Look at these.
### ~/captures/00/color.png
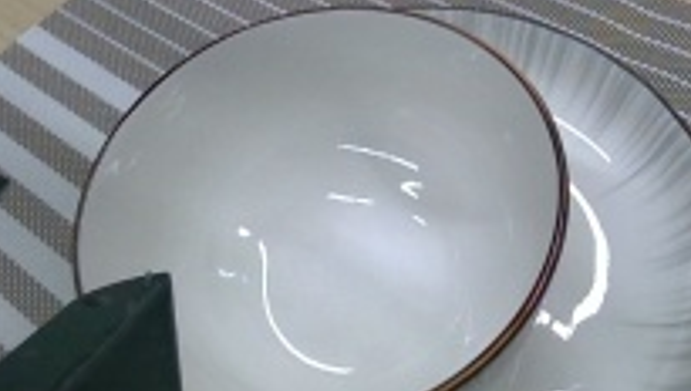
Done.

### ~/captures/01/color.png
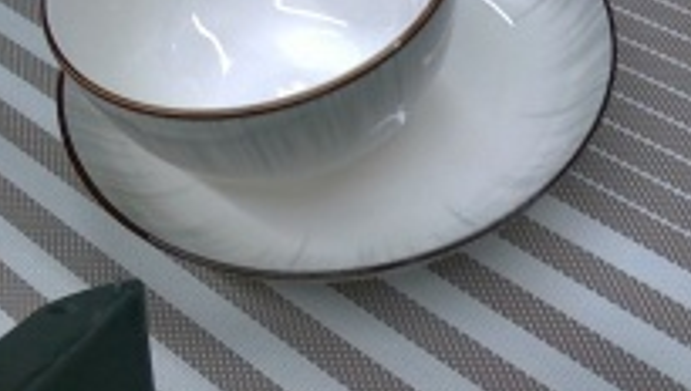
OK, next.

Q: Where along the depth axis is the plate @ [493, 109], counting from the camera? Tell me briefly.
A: It's roughly 0.252m from the lens.
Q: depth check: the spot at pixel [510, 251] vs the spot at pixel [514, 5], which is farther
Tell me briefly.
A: the spot at pixel [514, 5]
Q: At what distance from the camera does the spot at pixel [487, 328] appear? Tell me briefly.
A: Close to 0.216m.
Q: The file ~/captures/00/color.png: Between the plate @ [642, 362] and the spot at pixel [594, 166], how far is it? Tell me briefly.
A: That's roughly 0.068m.
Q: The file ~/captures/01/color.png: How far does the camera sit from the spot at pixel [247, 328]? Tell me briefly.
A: That's 0.227m.
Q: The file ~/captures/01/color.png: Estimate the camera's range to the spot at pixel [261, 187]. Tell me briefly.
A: About 0.247m.
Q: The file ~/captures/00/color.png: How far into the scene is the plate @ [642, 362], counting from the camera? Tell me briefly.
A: About 0.195m.
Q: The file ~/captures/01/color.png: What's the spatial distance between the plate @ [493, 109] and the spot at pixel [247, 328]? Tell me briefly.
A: Somewhere around 0.111m.
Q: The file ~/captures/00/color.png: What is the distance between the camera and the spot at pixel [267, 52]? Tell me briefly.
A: Roughly 0.204m.
